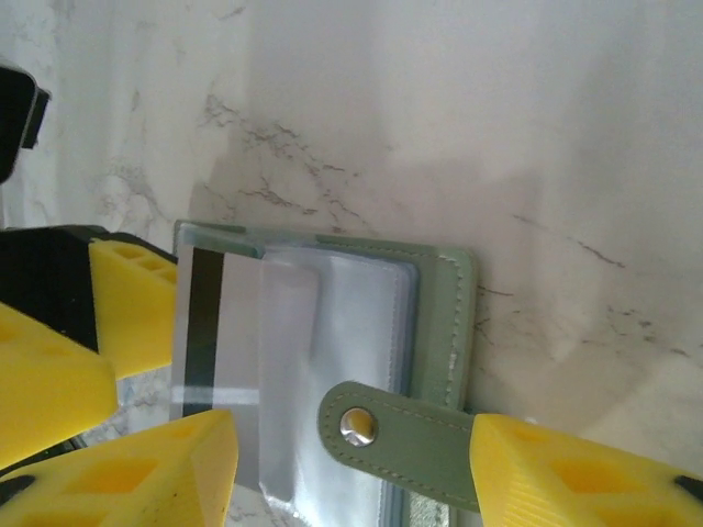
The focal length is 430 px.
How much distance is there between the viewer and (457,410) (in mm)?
107

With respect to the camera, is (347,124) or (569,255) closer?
(569,255)

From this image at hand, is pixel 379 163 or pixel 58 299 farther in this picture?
pixel 58 299

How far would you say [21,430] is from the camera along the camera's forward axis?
96mm

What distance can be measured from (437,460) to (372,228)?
6.5cm

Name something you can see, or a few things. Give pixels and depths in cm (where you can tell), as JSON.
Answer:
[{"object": "holder", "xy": [445, 318], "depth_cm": 11.3}, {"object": "dark band", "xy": [213, 329]}]

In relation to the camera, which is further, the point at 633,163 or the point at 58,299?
the point at 58,299

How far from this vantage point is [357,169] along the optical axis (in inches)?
5.19

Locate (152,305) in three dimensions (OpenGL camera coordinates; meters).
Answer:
(-0.074, -0.014, -0.160)

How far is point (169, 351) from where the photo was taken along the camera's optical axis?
16.3 cm

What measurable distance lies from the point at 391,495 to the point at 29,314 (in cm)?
14.7

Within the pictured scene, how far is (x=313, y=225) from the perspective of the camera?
147mm

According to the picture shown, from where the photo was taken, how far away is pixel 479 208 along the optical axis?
105 millimetres

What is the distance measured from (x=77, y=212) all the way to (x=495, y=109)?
346 mm

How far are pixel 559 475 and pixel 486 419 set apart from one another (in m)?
0.02

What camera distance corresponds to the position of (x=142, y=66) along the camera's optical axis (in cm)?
23.3

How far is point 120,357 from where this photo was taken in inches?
6.60

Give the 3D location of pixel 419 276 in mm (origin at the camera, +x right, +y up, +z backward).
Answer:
(18, -2, -117)
